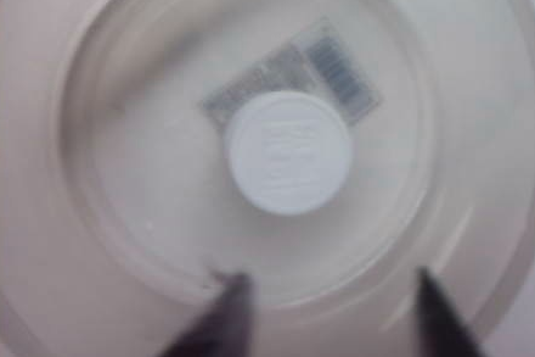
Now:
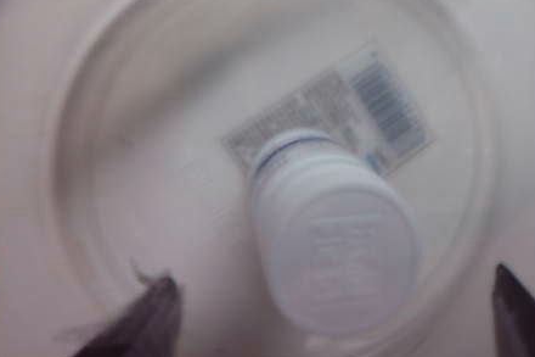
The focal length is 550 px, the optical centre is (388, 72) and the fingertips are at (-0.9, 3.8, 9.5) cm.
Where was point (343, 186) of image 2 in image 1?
[287, 98]
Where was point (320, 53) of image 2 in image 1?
[278, 29]
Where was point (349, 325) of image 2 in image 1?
[298, 206]
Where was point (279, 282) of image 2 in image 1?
[241, 173]
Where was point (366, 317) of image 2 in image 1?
[311, 200]
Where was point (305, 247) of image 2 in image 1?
[259, 145]
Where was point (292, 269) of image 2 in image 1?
[250, 162]
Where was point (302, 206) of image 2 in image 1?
[255, 112]
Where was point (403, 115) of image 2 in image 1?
[353, 79]
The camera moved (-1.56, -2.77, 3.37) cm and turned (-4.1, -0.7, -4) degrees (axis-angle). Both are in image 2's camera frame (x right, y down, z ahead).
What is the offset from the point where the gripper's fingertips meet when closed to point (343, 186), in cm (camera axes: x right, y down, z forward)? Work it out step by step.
In image 1: (287, 98)
Lens distortion: small
Without the rotation = (287, 98) rotated by (4.1, 0.7, 4) degrees = (294, 52)
Parallax in y = 52 − 186 = -134 px
Pixels from centre = 52 − 72 = -20 px
Depth = (focal length × move down − pixels from centre × move ahead) ÷ parallax = (550 × (-2.77) − (-20) × 3.37) ÷ (-134) = (-1523.5 − (-67.4)) ÷ (-134) = -1456.1 ÷ (-134) = 10.9 cm
Right of the camera = (x − centre x) × depth ÷ focal length = (343 − 388) × 10.9 ÷ 550 = -0.9 cm
Down from the camera = (y − centre y) × depth ÷ focal length = (186 − 72) × 10.9 ÷ 550 = 2.3 cm
Offset = (right, down, depth) − fingertips = (-0.9, 2.3, 10.9) − (-0.9, 3.8, 9.5) = (0.0, -1.5, 1.4) cm
Between the fingers? no
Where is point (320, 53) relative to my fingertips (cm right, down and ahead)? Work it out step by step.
In image 1: (278, 29)
Lens distortion: small
Without the rotation = (278, 29) rotated by (4.1, 0.7, 4) degrees = (289, -18)
Parallax in y = -18 − 53 = -71 px
Pixels from centre = -18 − 72 = -90 px
Depth = (focal length × move down − pixels from centre × move ahead) ÷ parallax = (550 × (-2.77) − (-90) × 3.37) ÷ (-71) = (-1523.5 − (-303.3)) ÷ (-71) = -1220.2 ÷ (-71) = 17.2 cm
Right of the camera = (x − centre x) × depth ÷ focal length = (320 − 388) × 17.2 ÷ 550 = -2.1 cm
Down from the camera = (y − centre y) × depth ÷ focal length = (53 − 72) × 17.2 ÷ 550 = -0.6 cm
Offset = (right, down, depth) − fingertips = (-2.1, -0.6, 17.2) − (-0.9, 3.8, 9.5) = (-1.2, -4.4, 7.7) cm
Between the fingers? no
